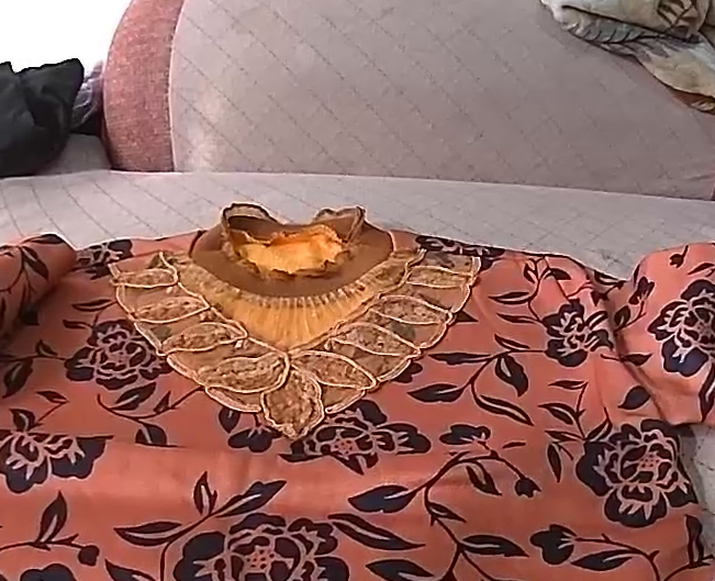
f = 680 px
how far apart the surface at (x=690, y=249) and the surface at (x=293, y=234)
Use centimeters. Round it. Say it as you would aloud. -> thirty-one centimetres
how far apart the surface at (x=259, y=186) and the surface at (x=404, y=477)
Use centimeters. Round it. Say it as you would aloud. -> forty-two centimetres
how far apart the surface at (x=684, y=238) and the surface at (x=352, y=63)
Use centimeters. Round it. Say it as you would aloud. -> thirty-eight centimetres
From the camera's viewpoint, is the surface at (x=684, y=238) closer in than the surface at (x=517, y=126)? Write 1 for yes and 0 for no. -> 1
What's the range from the camera to the surface at (x=352, y=63) in centimeters? Round it. Say it as you would aloud. -> sixty-nine centimetres
Is the surface at (x=293, y=234) nearer than 80 centimetres to the camera or not? Write 1 for yes and 0 for no. -> 1
Given the surface at (x=690, y=249) and the surface at (x=404, y=477), return the one closer to the camera. -> the surface at (x=404, y=477)
distance camera the surface at (x=259, y=186)
Use centimeters. Round it. Say it as you would aloud. -> sixty-seven centimetres
